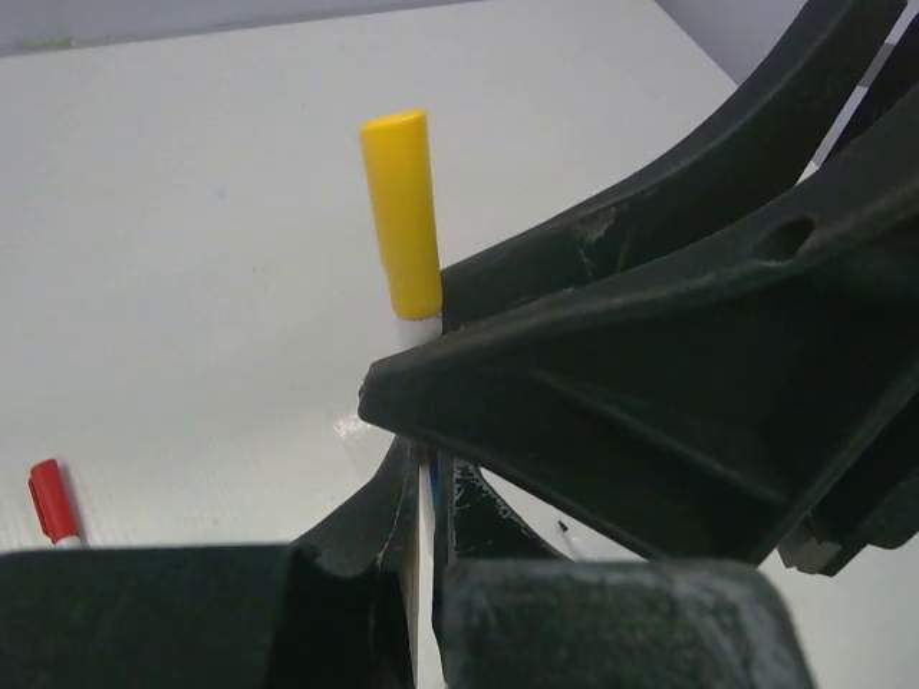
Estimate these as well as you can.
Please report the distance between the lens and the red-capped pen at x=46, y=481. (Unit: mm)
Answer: Its depth is about 271 millimetres.
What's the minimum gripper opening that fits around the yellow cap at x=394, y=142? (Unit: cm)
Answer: The yellow cap at x=394, y=142: about 1.1 centimetres.
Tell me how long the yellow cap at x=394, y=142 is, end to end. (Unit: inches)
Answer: 1.6 inches, roughly.
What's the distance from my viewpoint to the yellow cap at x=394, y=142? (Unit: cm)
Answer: Depth: 9.5 centimetres.
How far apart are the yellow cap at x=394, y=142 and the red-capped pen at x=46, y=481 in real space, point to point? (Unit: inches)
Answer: The distance is about 11.1 inches.
